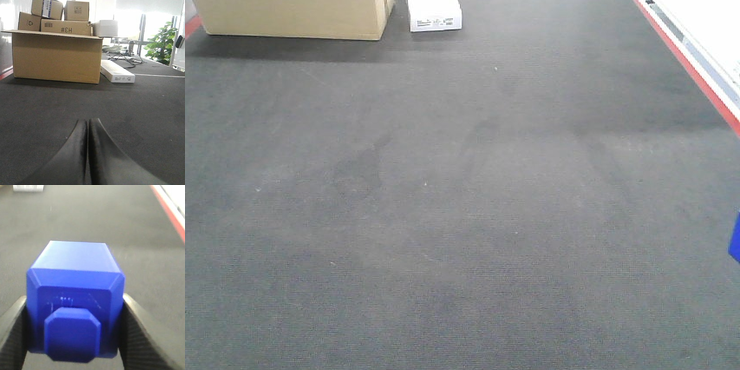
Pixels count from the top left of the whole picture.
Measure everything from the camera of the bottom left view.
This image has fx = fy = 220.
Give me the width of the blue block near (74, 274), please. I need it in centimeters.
4.8 cm.
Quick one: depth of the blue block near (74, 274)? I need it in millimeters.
108 mm.
